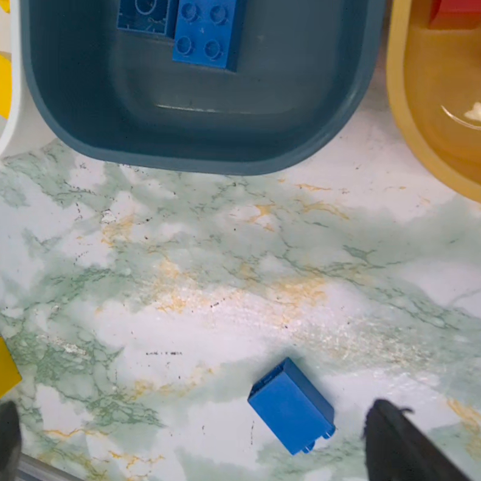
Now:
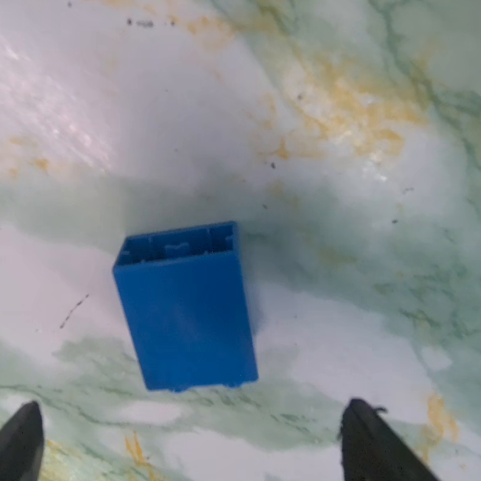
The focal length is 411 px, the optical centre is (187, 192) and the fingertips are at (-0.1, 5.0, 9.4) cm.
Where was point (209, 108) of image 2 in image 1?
[250, 319]
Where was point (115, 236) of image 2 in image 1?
[247, 387]
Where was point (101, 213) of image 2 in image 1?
[238, 379]
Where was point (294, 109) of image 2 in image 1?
[278, 303]
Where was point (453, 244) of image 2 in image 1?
[381, 318]
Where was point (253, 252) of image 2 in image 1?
[304, 366]
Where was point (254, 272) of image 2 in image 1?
[311, 374]
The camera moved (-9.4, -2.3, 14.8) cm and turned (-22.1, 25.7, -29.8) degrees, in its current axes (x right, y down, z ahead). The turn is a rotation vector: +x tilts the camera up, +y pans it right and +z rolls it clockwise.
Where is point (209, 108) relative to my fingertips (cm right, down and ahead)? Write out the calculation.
In image 1: (250, 319)
Lens distortion: small
Corrected for the turn = (250, 319) rotated by (22.1, -25.7, 29.8) degrees = (37, 129)
Disparity in x = 37 - 209 = -172 px
Pixels from centre = 37 - 187 = -150 px
Depth = (focal length × move right - pixels from centre × move ahead) / disparity = (411 × (-9.4) - (-150) × 14.8) / (-172) = (-3863.4 - (-2220)) / (-172) = -1643.4 / (-172) = 9.6 cm
Right of the camera = (x - centre x) × depth / focal length = (209 - 187) × 9.6 / 411 = 0.5 cm
Down from the camera = (y - centre y) × depth / focal length = (108 - 192) × 9.6 / 411 = -2.0 cm
Offset = (right, down, depth) - fingertips = (0.5, -2.0, 9.6) - (-0.1, 5.0, 9.4) = (0.6, -7.0, 0.2) cm
Between the fingers? no
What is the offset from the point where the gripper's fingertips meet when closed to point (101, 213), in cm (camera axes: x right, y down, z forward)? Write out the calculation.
In image 1: (238, 379)
Lens distortion: small
Corrected for the turn = (238, 379) rotated by (22.1, -25.7, 29.8) degrees = (-2, 173)
Disparity in x = -2 - 101 = -103 px
Pixels from centre = -2 - 187 = -189 px
Depth = (focal length × move right - pixels from centre × move ahead) / disparity = (411 × (-9.4) - (-189) × 14.8) / (-103) = (-3863.4 - (-2797.2)) / (-103) = -1066.2 / (-103) = 10.4 cm
Right of the camera = (x - centre x) × depth / focal length = (101 - 187) × 10.4 / 411 = -2.2 cm
Down from the camera = (y - centre y) × depth / focal length = (213 - 192) × 10.4 / 411 = 0.5 cm
Offset = (right, down, depth) - fingertips = (-2.2, 0.5, 10.4) - (-0.1, 5.0, 9.4) = (-2.1, -4.5, 1.0) cm
Between the fingers? no
